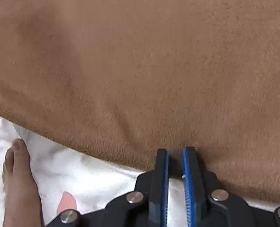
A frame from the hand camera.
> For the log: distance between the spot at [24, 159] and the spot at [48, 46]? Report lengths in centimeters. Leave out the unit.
11.7
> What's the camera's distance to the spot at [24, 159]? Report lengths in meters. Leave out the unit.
0.200
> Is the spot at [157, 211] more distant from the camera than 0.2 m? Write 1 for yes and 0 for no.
0
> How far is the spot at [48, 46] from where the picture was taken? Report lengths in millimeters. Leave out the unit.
180
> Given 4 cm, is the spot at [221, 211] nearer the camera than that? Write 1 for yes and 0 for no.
0
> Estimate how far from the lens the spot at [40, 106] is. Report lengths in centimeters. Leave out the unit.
16.9
